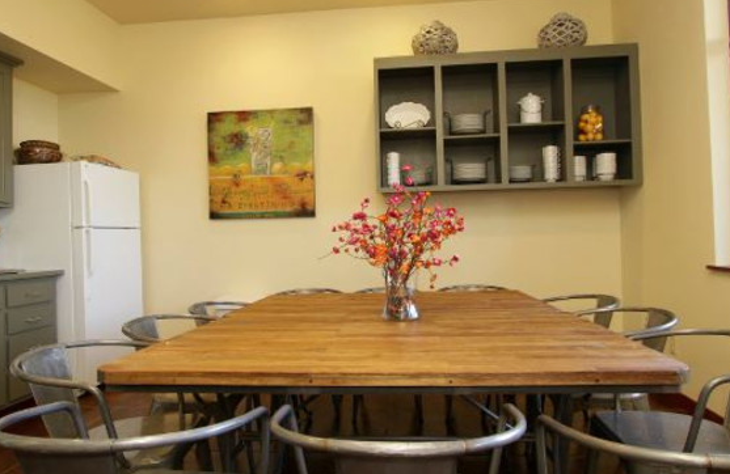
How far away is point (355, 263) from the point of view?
397cm

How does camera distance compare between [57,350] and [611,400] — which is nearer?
[57,350]

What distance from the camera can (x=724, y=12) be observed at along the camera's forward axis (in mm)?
2616

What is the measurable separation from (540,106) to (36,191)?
12.5 feet

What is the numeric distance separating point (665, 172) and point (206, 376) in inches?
125

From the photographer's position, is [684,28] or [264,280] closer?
[684,28]

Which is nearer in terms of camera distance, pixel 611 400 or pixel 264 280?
pixel 611 400

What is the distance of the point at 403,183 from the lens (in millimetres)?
3716

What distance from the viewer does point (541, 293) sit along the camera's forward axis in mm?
3829

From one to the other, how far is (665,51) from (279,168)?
2.95 metres

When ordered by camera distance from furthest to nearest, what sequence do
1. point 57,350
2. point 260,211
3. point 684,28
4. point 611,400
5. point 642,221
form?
1. point 260,211
2. point 642,221
3. point 684,28
4. point 611,400
5. point 57,350

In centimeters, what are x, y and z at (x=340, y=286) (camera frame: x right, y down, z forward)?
(-21, 42, 398)

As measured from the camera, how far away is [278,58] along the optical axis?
4037mm

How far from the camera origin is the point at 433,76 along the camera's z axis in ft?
12.4

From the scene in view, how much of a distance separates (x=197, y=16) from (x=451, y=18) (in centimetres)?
219

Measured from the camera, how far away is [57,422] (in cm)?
138

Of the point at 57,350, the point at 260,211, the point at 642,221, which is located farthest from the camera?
the point at 260,211

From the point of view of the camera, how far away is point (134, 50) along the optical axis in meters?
4.18

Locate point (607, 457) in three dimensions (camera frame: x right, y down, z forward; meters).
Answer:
(1.23, 1.12, 2.36)

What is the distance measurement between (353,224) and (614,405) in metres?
2.29

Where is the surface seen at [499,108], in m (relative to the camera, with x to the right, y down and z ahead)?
(1.01, -0.97, 3.48)

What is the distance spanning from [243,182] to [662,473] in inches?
136

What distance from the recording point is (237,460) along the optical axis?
2411 mm
